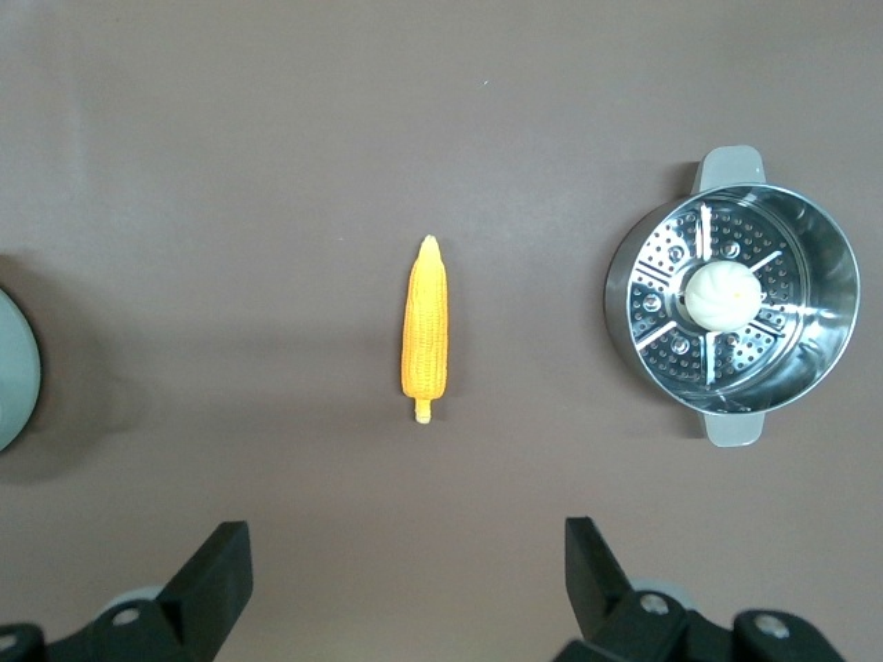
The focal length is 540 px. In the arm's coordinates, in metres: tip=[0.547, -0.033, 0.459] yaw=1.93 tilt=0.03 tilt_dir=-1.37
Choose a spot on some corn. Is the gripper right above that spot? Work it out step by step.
Corn: pixel (424, 338)
Spot straight below the gripper: (441, 345)
Offset right in the image ≈ -0.018 m
Offset up in the image ≈ 0.009 m
Image right, in the arm's axes = (cos(yaw), sin(yaw)) = (cos(1.93), sin(1.93)) = (-0.352, 0.936)
Image up, in the arm's axes = (-sin(yaw), cos(yaw)) = (-0.936, -0.352)
Move = offset right × image right + offset up × image up = -0.018 × (-0.352, 0.936) + 0.009 × (-0.936, -0.352) = (-0.002, -0.020) m
Target = tip + move = (0.547, -0.033) + (-0.002, -0.020) = (0.545, -0.053) m
Distance to move = √((-0.002)² + (-0.020)²) = 0.02010 m
Lined up (within 0.02 m)? 0.02010 ≥ 0.02, so no
